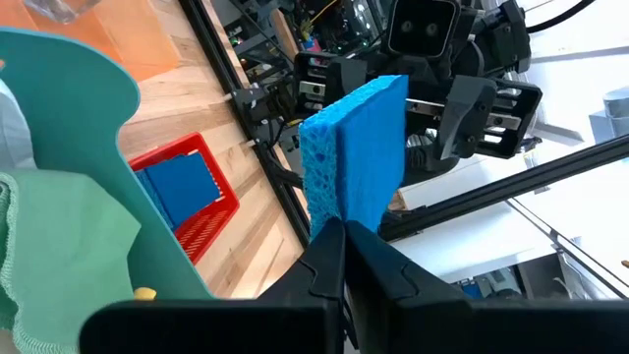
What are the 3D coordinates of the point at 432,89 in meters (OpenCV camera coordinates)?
(0.090, -0.070, 0.246)

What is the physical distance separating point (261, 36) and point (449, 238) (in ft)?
10.008

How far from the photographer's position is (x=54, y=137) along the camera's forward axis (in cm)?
23.3

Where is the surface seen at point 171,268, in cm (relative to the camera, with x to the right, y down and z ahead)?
(-12.6, 7.7, 27.5)

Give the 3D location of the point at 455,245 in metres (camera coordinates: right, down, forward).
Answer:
(1.629, 0.764, 3.718)

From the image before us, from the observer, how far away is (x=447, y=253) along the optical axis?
3.722 m

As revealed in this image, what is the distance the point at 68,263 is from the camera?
187 mm

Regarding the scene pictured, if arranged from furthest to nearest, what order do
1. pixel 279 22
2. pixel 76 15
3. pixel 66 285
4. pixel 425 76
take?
pixel 279 22
pixel 76 15
pixel 425 76
pixel 66 285

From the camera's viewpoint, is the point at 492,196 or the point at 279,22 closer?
the point at 492,196

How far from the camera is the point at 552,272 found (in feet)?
13.636

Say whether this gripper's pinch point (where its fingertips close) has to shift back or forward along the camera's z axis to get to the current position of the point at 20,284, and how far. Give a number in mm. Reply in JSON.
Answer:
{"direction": "forward", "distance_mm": 35}

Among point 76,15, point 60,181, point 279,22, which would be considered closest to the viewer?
point 60,181

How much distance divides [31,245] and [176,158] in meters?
0.204

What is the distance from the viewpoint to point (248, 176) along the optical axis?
2.099 feet

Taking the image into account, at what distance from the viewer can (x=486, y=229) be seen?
3667 mm

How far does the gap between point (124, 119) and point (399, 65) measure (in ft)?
0.713

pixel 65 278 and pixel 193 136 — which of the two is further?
pixel 193 136

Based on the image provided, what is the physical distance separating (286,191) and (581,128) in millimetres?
3817

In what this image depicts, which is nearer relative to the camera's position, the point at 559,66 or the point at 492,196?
the point at 492,196

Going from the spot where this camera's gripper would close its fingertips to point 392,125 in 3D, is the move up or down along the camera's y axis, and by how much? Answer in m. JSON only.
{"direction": "up", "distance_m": 0.047}

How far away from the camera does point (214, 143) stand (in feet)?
1.839

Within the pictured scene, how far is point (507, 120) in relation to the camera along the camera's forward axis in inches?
9.12

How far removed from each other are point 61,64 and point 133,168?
11.3 cm

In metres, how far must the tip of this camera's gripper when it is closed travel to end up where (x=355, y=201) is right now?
0.013

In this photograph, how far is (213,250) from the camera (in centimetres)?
44.2

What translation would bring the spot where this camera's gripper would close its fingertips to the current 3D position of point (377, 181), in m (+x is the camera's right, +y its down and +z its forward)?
(0.018, -0.018, 0.036)

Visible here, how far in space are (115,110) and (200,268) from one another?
0.236m
